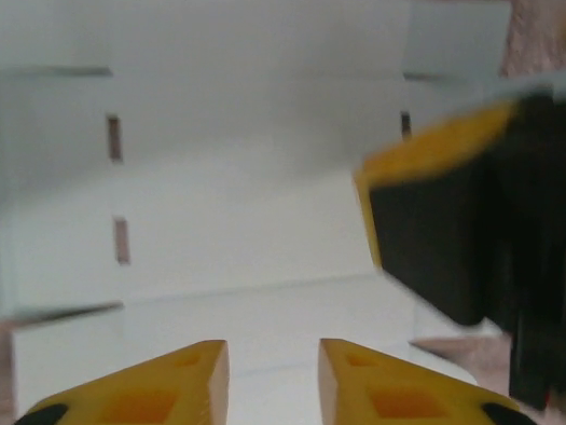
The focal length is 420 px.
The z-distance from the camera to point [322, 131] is 22 centimeters.
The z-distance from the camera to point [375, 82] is 22 centimeters.
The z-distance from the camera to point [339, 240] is 22 centimeters.
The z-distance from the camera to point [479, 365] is 25 centimeters.
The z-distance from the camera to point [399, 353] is 23 centimeters.
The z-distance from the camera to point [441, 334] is 24 centimeters.
